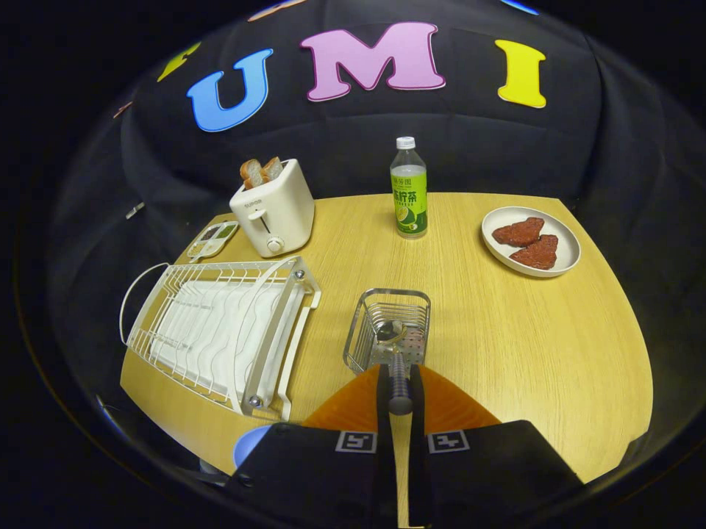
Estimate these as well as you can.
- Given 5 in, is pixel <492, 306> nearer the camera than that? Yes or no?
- No
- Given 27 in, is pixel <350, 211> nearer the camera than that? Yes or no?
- Yes
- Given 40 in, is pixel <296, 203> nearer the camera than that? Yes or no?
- Yes
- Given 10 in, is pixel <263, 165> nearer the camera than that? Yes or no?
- No
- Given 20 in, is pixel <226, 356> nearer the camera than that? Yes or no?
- Yes
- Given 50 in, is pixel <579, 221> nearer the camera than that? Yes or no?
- Yes
